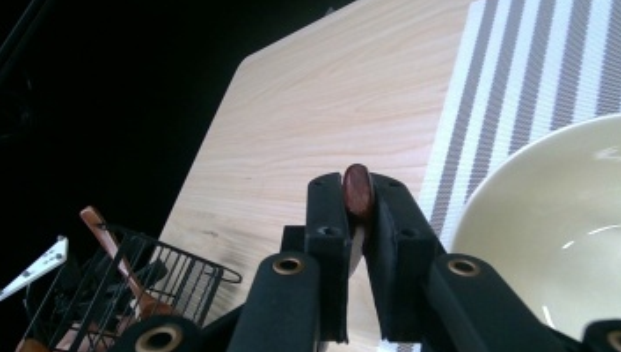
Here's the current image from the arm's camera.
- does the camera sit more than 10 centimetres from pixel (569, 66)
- Yep
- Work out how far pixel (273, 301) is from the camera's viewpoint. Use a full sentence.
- The distance from the camera to pixel (273, 301) is 6.2 centimetres.
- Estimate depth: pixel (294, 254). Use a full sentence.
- The estimated depth of pixel (294, 254) from the camera is 7.5 centimetres.
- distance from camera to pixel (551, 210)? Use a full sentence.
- In camera coordinates, pixel (551, 210) has a depth of 17.5 centimetres.
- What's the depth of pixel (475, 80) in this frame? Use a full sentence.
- Pixel (475, 80) lies at roughly 29.4 centimetres from the camera.
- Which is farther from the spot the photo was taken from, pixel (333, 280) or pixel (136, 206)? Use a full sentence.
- Of pixel (333, 280) and pixel (136, 206), the one farther from the camera is pixel (136, 206).
